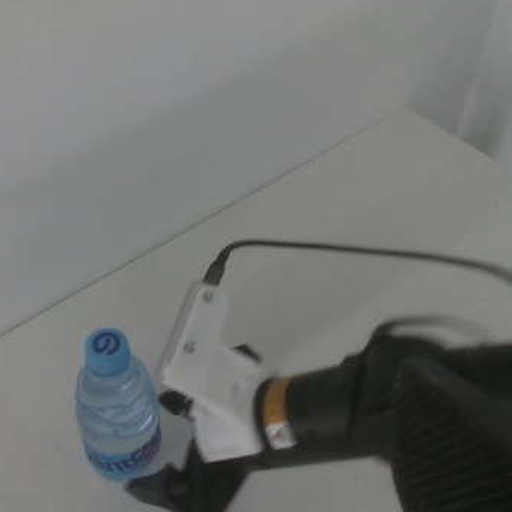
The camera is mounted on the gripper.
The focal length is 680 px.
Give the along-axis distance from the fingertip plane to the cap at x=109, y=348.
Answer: 330 millimeters.
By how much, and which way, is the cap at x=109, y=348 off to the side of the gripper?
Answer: 41 millimeters left.
